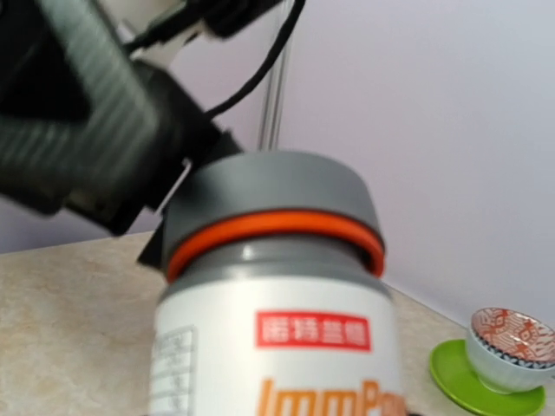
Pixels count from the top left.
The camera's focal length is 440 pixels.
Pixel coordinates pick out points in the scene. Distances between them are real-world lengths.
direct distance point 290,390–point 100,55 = 6.7 cm.
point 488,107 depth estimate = 60.2 cm.
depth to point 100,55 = 7.6 cm.
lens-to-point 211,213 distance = 8.2 cm.
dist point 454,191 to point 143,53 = 59.8 cm.
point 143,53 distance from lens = 16.5 cm.
